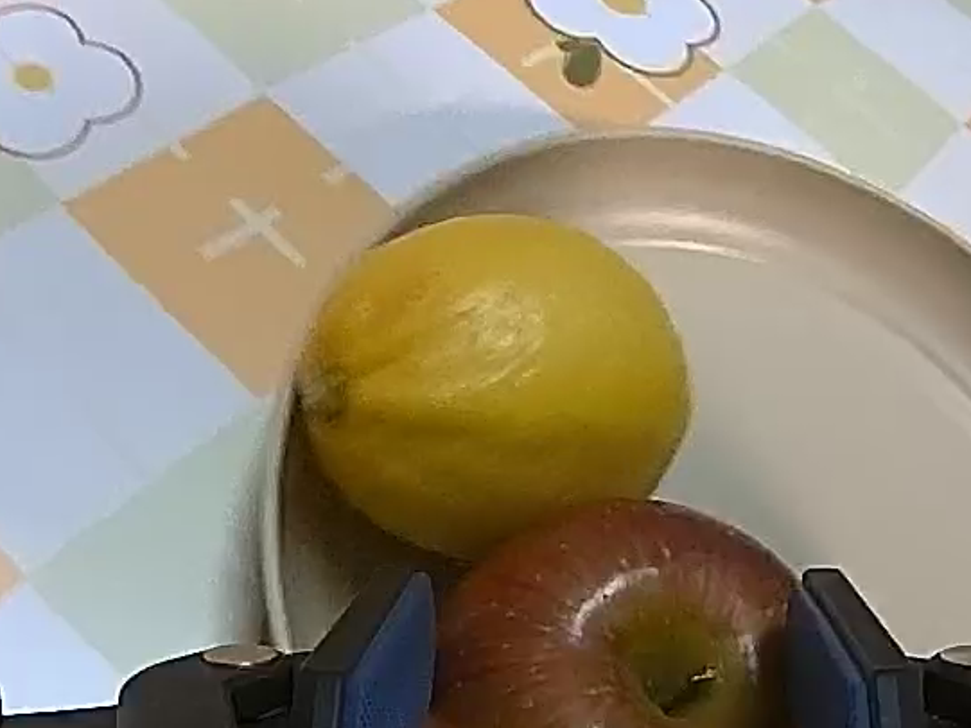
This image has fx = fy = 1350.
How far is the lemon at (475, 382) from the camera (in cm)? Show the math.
Physical span ~ 5.8 cm
Edges: (306, 444), (669, 312)
Apparent span = sqrt((669 - 306)**2 + (444 - 312)**2) = 386 px
Depth = focal length * physical span / apparent span = 1350 * 5.8 / 386 = 20.3 cm
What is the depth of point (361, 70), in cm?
29.4
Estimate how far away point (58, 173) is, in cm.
24.4
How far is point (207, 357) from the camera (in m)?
0.23
